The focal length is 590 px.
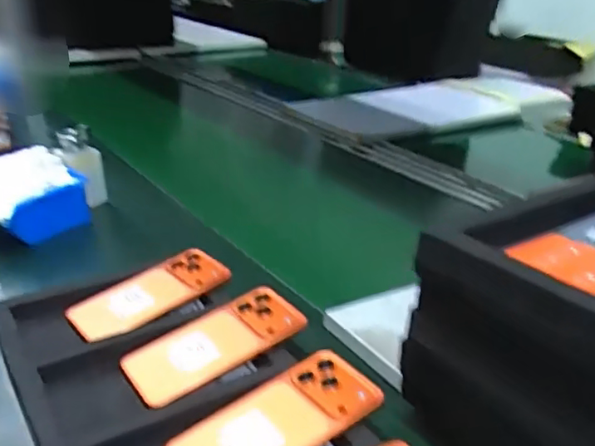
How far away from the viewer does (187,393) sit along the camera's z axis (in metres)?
0.48

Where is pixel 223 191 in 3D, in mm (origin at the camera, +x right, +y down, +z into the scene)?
(-206, -77, 1654)

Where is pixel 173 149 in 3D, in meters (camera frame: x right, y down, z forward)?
(-0.346, -0.193, 1.676)

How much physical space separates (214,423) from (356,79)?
1.58 m

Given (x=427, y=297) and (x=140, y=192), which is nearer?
(x=427, y=297)

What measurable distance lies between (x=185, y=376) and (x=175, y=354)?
0.105 feet

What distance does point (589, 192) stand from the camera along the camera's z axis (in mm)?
483

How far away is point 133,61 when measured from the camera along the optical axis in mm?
1855

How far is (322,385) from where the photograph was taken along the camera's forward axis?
18.25 inches

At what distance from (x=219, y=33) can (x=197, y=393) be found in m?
2.07

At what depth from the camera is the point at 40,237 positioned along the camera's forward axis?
780 mm

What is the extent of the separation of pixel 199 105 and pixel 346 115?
1.225 feet

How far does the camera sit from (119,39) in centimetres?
208.6

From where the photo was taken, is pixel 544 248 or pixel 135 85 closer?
pixel 544 248

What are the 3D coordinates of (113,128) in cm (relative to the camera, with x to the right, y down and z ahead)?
(-53.3, -26.1, 175.4)

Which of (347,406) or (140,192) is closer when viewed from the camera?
(347,406)

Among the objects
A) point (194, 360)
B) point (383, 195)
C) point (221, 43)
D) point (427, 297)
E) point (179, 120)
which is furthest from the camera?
point (221, 43)

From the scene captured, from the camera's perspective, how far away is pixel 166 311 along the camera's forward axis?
22.87 inches

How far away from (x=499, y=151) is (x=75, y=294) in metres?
1.09

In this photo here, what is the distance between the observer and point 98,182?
34.70 inches

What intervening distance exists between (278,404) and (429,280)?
154mm

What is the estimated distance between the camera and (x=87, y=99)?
174.2cm

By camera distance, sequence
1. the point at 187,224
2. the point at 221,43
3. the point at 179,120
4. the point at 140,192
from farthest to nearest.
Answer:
the point at 221,43 → the point at 179,120 → the point at 140,192 → the point at 187,224
